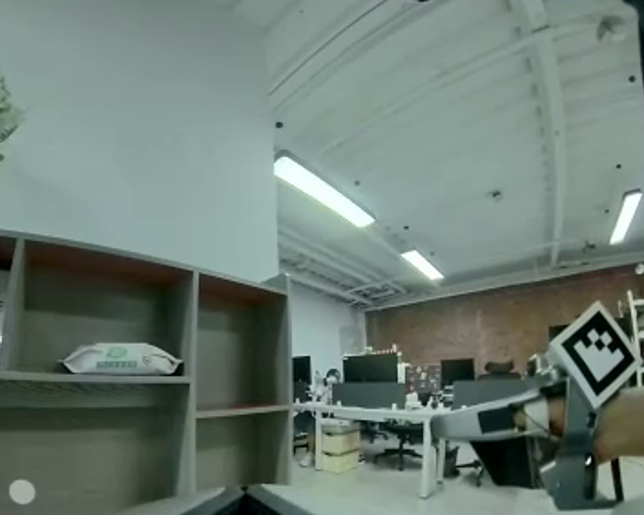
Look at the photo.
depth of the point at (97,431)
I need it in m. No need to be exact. It's about 0.33 metres away.
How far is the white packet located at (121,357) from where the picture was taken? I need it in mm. That's 342 millimetres.
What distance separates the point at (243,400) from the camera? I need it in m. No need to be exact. Maybe 0.61 metres.
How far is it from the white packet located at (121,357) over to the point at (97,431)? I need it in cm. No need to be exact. Estimated: 19 centimetres.
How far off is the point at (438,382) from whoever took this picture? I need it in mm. The point at (438,382) sits about 2565 millimetres away.
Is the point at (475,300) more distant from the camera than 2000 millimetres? Yes.
